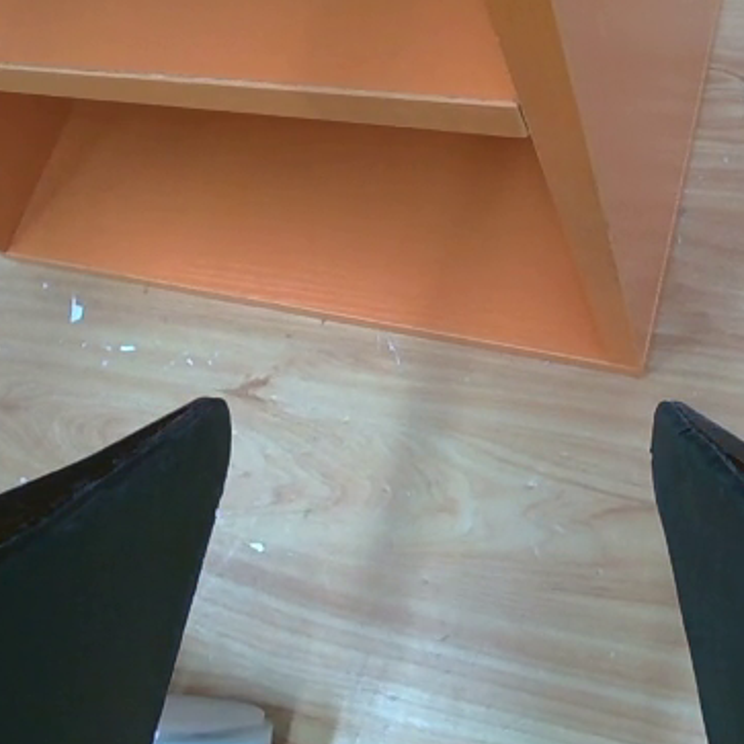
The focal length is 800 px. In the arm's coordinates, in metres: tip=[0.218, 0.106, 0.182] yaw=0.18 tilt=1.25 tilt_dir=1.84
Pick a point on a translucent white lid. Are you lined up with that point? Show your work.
Translucent white lid: pixel (201, 732)
Going straight down, the gripper lands at: (571, 531)
Offset right in the picture ≈ -0.118 m
Offset up in the picture ≈ -0.069 m
Picture right, in the arm's axes = (cos(yaw), sin(yaw)) = (cos(0.18), sin(0.18)) = (0.984, 0.179)
Picture up, in the arm's axes = (-sin(yaw), cos(yaw)) = (-0.179, 0.984)
Move = offset right × picture right + offset up × picture up = -0.118 × (0.984, 0.179) + (-0.069) × (-0.179, 0.984) = (-0.104, -0.089) m
New position = tip + move = (0.218, 0.106) + (-0.104, -0.089) = (0.114, 0.017) m
Length of the move = √((-0.104)² + (-0.089)²) = 0.137 m
Lined up (within 0.02 m)? 0.137 ≥ 0.02, so no
